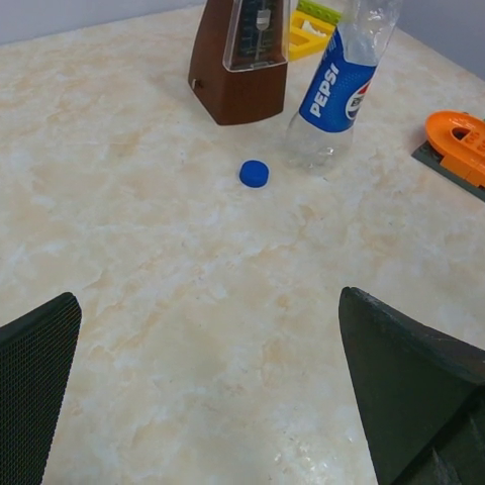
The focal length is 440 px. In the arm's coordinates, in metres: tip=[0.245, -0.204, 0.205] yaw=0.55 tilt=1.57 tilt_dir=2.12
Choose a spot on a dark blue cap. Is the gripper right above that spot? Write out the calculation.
Dark blue cap: at (255, 171)
Spot straight below the gripper: (182, 452)
Offset right in the image ≈ 0.062 m
Offset up in the image ≈ 0.270 m
Image right, in the arm's axes = (cos(yaw), sin(yaw)) = (cos(0.55), sin(0.55)) = (0.853, 0.523)
Image up, in the arm's axes = (-sin(yaw), cos(yaw)) = (-0.523, 0.853)
Move = offset right × image right + offset up × image up = 0.062 × (0.853, 0.523) + 0.270 × (-0.523, 0.853) = (-0.088, 0.263) m
Goal = tip + move = (0.245, -0.204) + (-0.088, 0.263) = (0.157, 0.059) m
Distance to move = √((-0.088)² + 0.263²) = 0.277 m
Lined up (within 0.02 m)? 0.277 ≥ 0.02, so no
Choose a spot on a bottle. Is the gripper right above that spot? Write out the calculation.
Bottle: at (320, 130)
Spot straight below the gripper: (182, 452)
Offset right in the image ≈ 0.119 m
Offset up in the image ≈ 0.279 m
Image right, in the arm's axes = (cos(yaw), sin(yaw)) = (cos(0.55), sin(0.55)) = (0.853, 0.523)
Image up, in the arm's axes = (-sin(yaw), cos(yaw)) = (-0.523, 0.853)
Move = offset right × image right + offset up × image up = 0.119 × (0.853, 0.523) + 0.279 × (-0.523, 0.853) = (-0.044, 0.300) m
Goal = tip + move = (0.245, -0.204) + (-0.044, 0.300) = (0.201, 0.096) m
Distance to move = √((-0.044)² + 0.300²) = 0.303 m
Lined up (within 0.02 m)? 0.303 ≥ 0.02, so no
